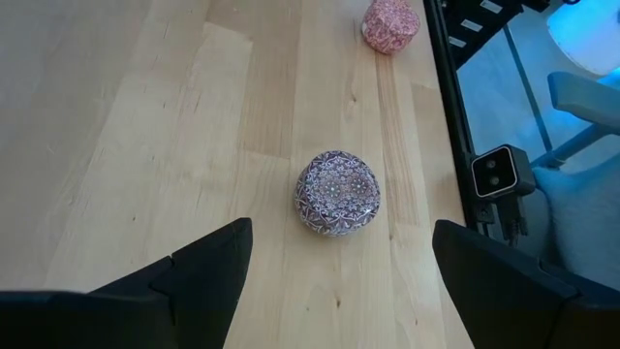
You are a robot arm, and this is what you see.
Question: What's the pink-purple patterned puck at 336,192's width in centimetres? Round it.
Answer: 7 cm, roughly.

